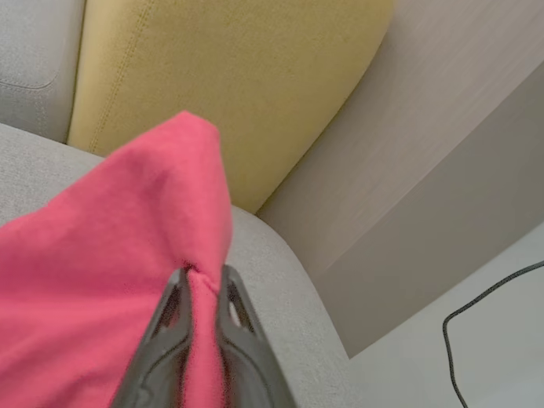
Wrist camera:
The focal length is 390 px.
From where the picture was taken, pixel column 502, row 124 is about 404 mm away.
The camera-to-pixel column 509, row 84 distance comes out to 388 mm.
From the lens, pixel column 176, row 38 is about 404 mm away.
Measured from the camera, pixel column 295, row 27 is 431 mm away.
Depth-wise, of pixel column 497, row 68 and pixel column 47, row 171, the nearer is pixel column 47, row 171.
